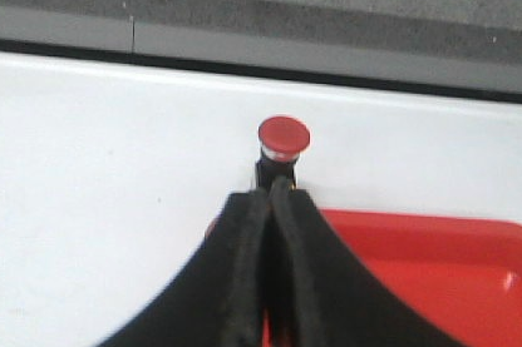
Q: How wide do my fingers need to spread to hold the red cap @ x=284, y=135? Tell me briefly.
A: Approximately 1.4 inches.
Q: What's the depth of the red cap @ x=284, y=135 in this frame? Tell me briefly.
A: 17.4 inches or so.
